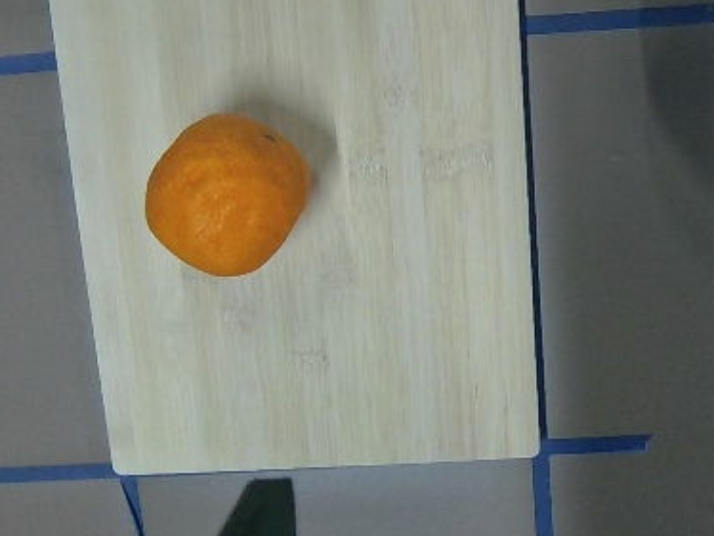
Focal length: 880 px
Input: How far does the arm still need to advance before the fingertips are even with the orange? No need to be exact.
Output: 25 centimeters.
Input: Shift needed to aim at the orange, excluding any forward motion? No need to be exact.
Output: Left 13 centimeters, up 2 centimeters.
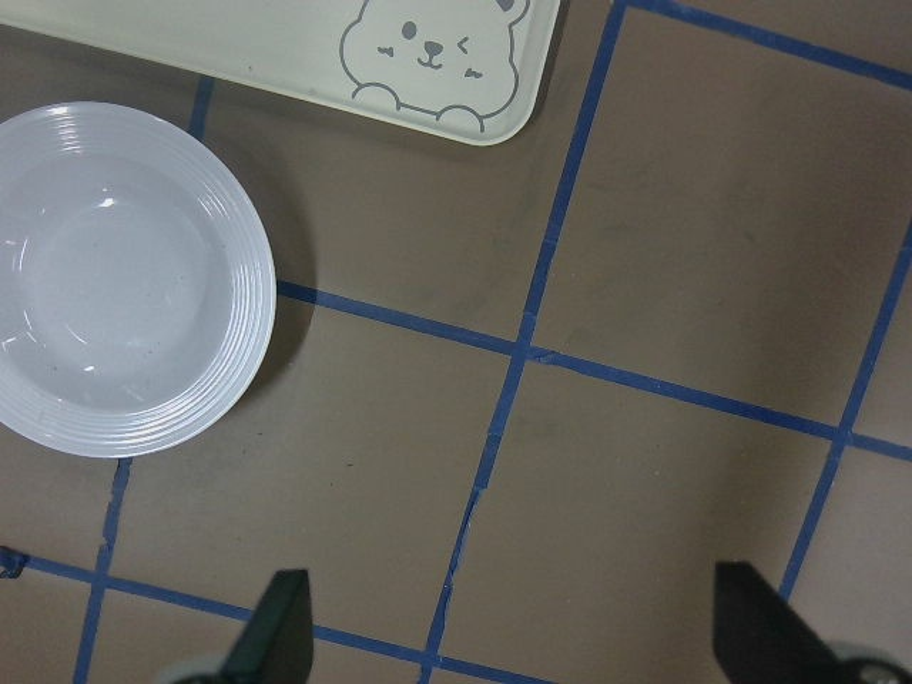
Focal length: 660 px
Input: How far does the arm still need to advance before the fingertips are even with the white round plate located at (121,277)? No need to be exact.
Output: 29 centimeters.
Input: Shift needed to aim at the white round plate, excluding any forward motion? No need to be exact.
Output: Left 24 centimeters, up 8 centimeters.
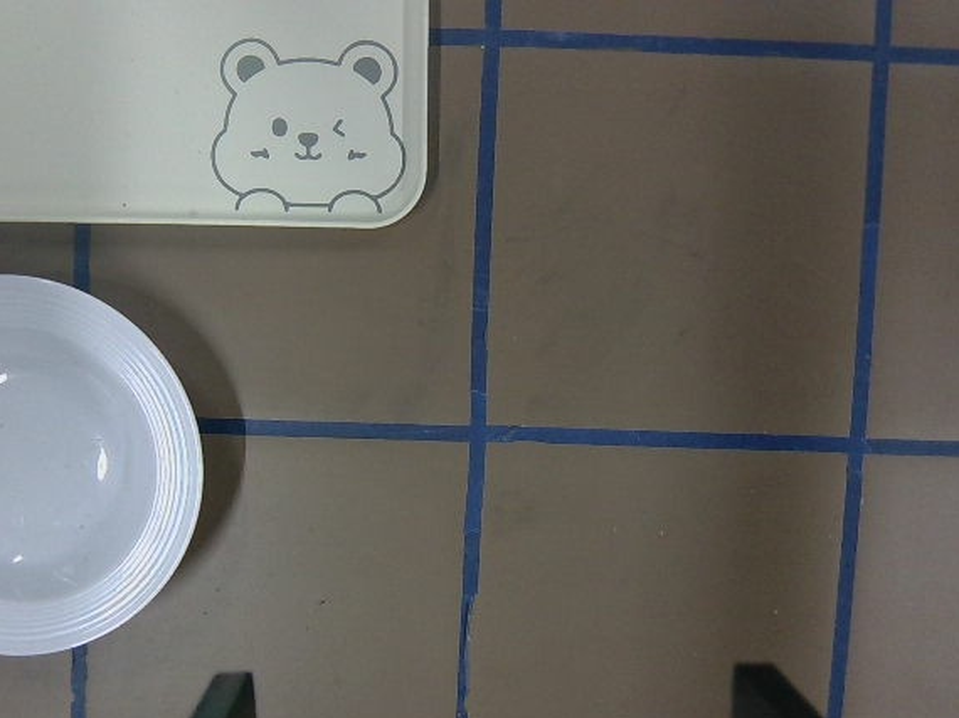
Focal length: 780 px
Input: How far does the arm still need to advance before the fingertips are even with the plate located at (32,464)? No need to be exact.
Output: 32 centimeters.
